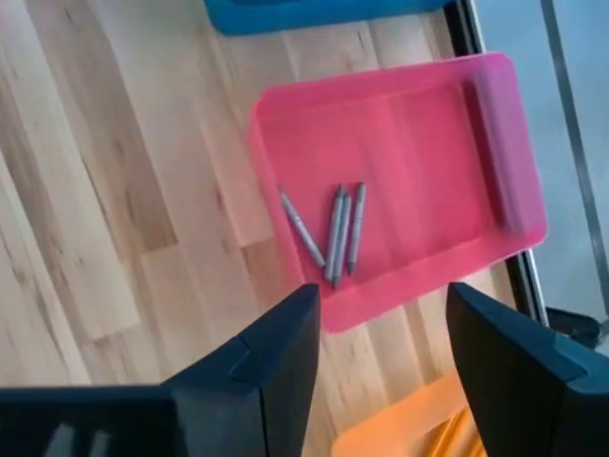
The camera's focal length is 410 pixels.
Report the depth value at the pink bin at (406, 140). Measure in inches. -> 16.0 inches.
Next, the distance between the pink bin at (406, 140) and the spot at (425, 283). Measure in inches. -> 5.7 inches.
Would the spot at (608, 69) be farther from the viewpoint than the spot at (312, 375)? -> Yes.
Verify: the spot at (551, 263) has smaller depth from the camera than the spot at (464, 185). -> No.
Identify whichever of the spot at (169, 26) and the spot at (373, 238) lies farther from the camera. -> The spot at (373, 238).
